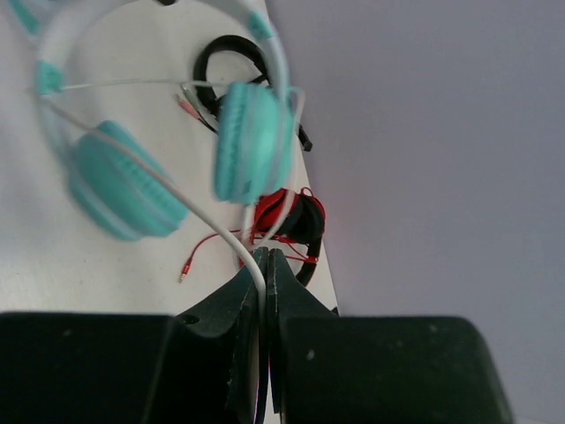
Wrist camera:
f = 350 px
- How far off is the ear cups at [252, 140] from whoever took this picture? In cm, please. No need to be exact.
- 23 cm
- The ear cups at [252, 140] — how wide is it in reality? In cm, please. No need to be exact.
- 5 cm
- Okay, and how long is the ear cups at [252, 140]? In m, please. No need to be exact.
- 0.08 m
